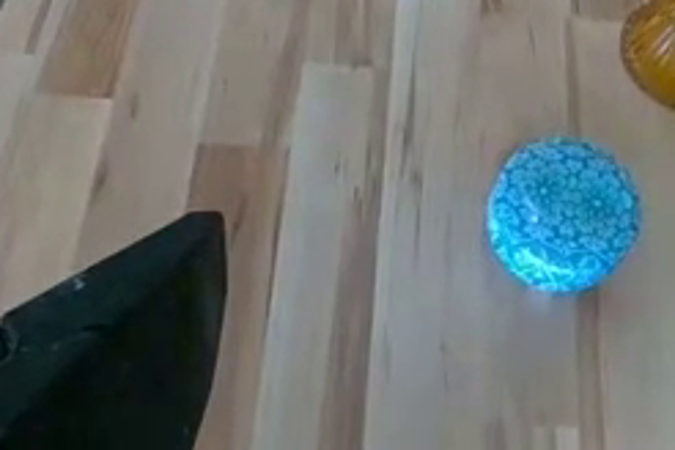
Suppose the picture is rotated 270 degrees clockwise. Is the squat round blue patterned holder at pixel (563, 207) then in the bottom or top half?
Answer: top
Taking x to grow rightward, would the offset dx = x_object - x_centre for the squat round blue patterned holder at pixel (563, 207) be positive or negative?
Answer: positive
